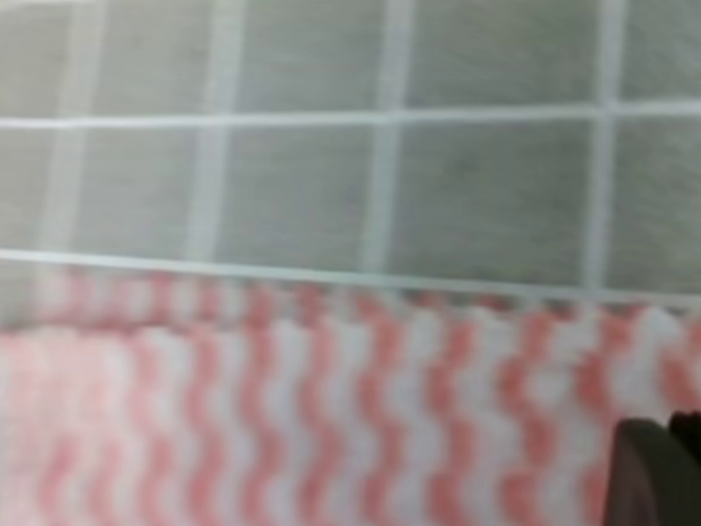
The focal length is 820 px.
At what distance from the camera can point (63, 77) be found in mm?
243

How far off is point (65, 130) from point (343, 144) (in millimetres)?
89

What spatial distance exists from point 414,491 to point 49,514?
0.098 metres

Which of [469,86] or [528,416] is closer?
[528,416]

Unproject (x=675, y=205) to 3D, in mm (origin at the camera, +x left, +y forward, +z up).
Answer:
(-64, 164, 11)

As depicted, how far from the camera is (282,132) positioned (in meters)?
0.207

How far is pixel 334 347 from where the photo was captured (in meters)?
0.186

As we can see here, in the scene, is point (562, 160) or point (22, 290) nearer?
point (562, 160)

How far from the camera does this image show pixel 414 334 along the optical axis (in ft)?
0.588

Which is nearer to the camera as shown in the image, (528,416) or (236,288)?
(528,416)

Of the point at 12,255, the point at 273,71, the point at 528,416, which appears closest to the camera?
the point at 528,416

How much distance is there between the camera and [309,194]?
0.199 m

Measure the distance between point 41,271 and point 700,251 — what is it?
0.167 meters

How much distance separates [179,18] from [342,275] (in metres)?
0.091

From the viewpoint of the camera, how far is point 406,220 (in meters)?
0.187

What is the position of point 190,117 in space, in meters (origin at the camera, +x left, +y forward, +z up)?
(0.042, 0.220, 0.038)

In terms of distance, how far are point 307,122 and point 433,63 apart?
0.034 m

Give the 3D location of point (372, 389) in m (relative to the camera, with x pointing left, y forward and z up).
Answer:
(-0.005, 0.180, -0.028)

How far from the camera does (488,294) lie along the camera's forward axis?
6.89 inches

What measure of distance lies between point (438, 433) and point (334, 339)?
32mm

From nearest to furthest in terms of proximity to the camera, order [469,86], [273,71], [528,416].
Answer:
[528,416] → [469,86] → [273,71]

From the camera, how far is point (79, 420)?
0.210 metres

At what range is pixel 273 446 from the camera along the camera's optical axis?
18.6 cm
